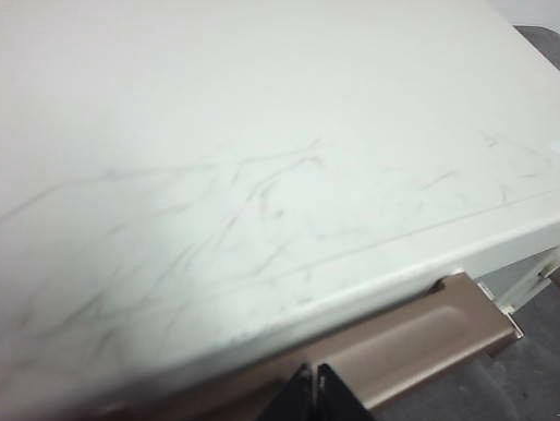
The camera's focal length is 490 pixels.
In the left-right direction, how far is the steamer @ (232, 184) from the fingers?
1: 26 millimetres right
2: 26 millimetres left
2
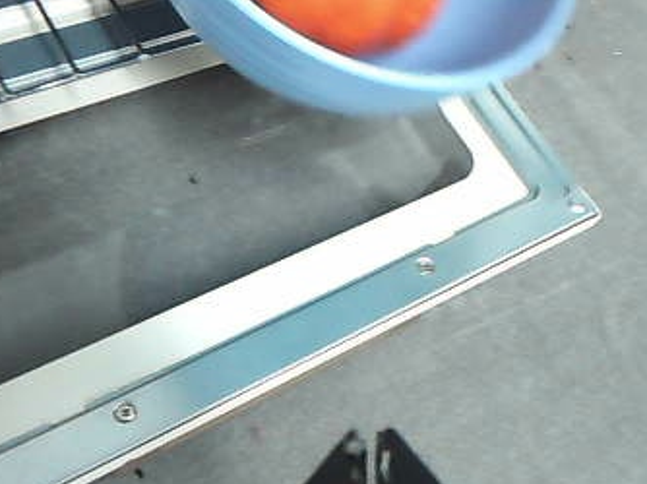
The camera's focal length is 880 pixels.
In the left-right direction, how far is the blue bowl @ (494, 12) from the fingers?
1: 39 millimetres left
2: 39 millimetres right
2
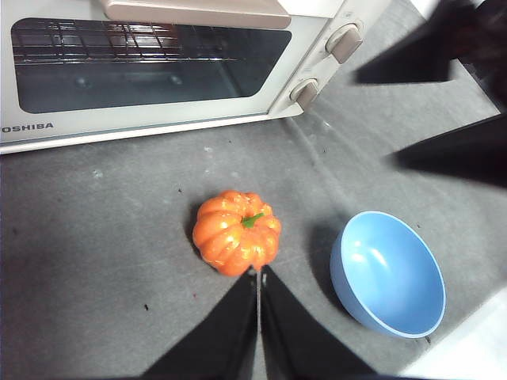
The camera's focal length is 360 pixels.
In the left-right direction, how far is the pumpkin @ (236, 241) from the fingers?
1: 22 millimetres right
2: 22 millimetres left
2
